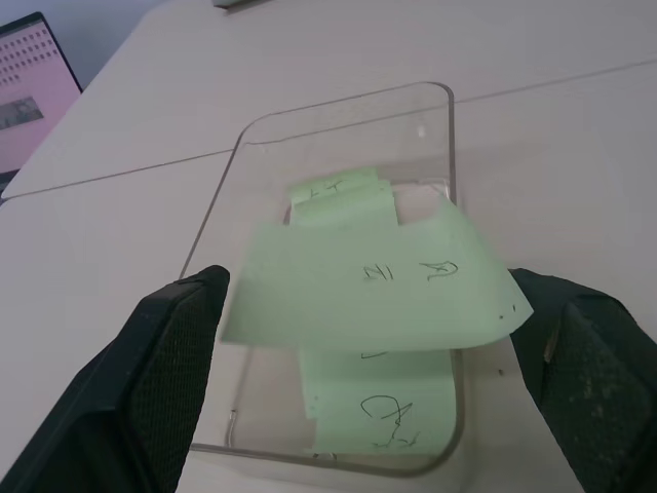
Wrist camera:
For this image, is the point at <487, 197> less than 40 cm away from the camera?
Yes.
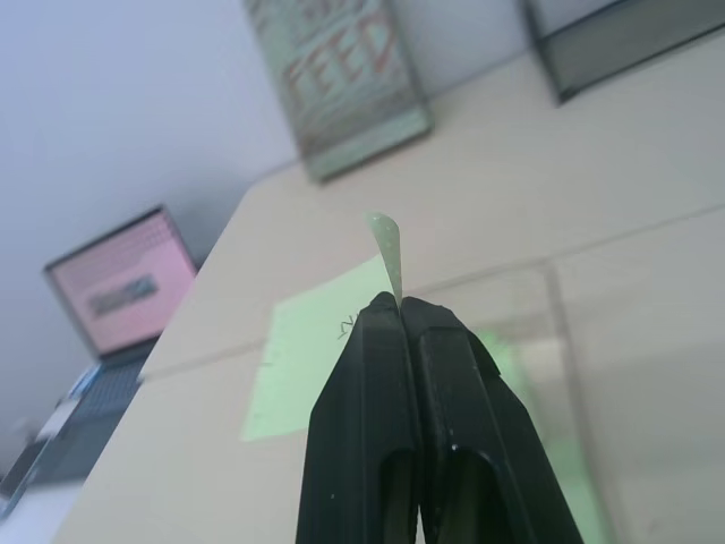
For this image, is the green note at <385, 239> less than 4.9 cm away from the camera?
No.
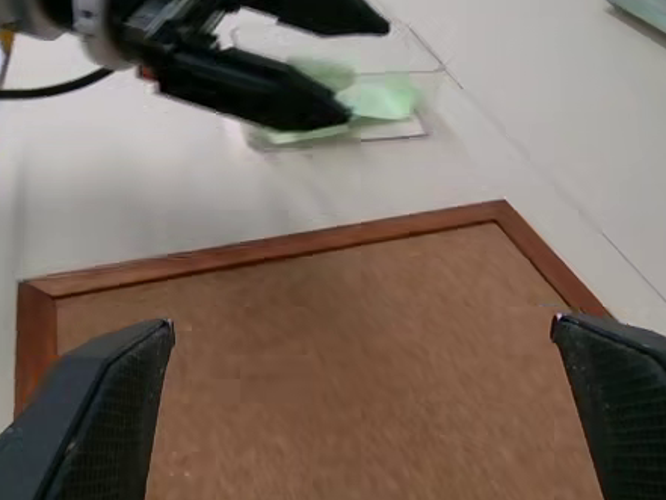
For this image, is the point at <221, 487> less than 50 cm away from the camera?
Yes.
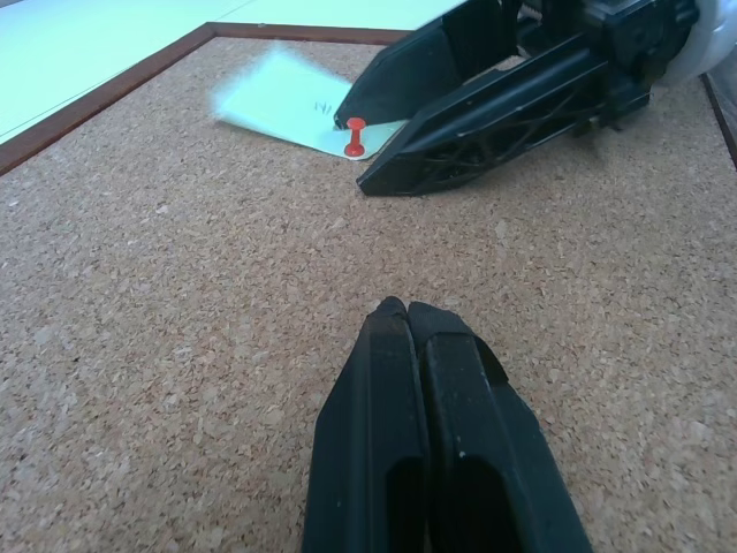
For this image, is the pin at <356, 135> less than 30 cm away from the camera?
Yes.
